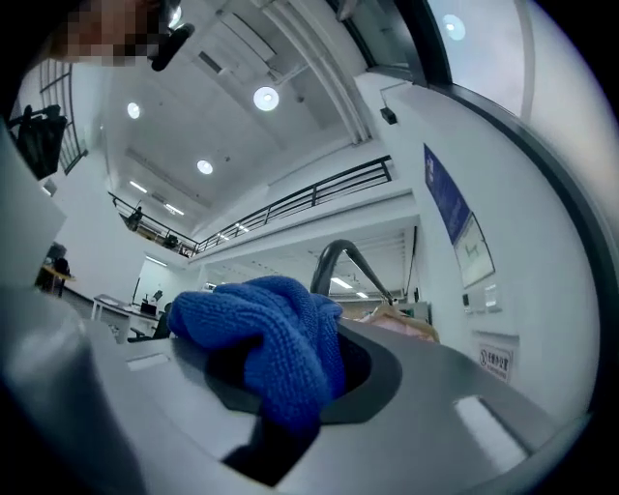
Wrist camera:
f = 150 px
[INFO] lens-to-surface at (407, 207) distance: 138 centimetres
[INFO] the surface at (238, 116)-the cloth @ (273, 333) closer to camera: the cloth @ (273, 333)
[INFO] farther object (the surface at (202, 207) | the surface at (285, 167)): the surface at (202, 207)
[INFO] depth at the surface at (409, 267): 277 centimetres
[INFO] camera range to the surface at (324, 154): 327 centimetres
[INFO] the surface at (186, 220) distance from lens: 593 centimetres
